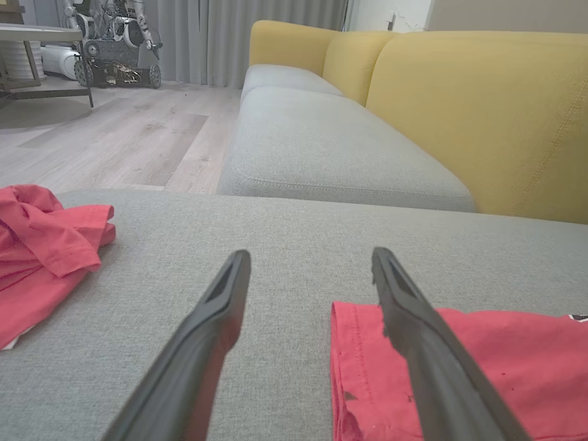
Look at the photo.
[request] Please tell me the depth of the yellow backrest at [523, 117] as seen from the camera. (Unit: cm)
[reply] 60.5 centimetres
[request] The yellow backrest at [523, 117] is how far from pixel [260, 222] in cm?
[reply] 60.3 centimetres
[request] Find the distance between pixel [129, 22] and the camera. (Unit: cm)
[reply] 278.4 centimetres
